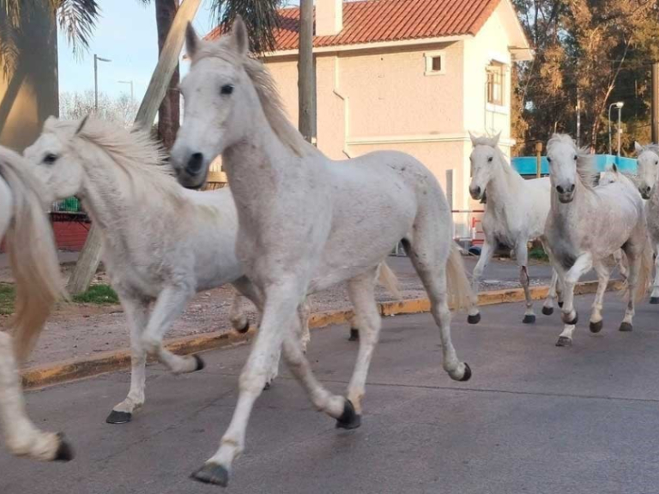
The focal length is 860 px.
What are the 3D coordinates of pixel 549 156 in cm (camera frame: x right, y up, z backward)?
(228, 94, -891)

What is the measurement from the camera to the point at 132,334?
5894 mm

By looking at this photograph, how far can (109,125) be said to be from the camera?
6.22m

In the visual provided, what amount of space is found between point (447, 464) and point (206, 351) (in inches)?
169

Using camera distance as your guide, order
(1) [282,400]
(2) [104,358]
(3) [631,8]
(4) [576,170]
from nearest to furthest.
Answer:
(1) [282,400]
(2) [104,358]
(4) [576,170]
(3) [631,8]

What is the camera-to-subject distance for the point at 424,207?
6.07 meters

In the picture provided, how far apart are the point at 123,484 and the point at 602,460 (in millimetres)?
2532

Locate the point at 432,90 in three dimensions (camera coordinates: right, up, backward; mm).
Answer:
(3704, 5608, -30886)

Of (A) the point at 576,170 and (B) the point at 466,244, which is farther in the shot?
(B) the point at 466,244

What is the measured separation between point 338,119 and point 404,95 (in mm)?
2734

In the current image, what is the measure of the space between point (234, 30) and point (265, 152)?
0.66 metres

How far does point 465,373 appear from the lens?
20.3ft

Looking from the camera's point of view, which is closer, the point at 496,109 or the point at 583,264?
the point at 583,264

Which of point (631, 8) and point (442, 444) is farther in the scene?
point (631, 8)

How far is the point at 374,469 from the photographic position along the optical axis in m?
4.60

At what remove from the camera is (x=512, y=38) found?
3411 cm

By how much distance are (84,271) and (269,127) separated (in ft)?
24.0

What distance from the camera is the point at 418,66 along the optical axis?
31102 mm

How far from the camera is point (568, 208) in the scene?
8964mm

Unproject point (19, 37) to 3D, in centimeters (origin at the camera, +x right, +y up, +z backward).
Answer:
(-623, 422, -1754)

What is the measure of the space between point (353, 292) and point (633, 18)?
42.3 meters

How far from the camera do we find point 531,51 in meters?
35.5

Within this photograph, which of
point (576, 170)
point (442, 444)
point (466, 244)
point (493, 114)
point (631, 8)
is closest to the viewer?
point (442, 444)
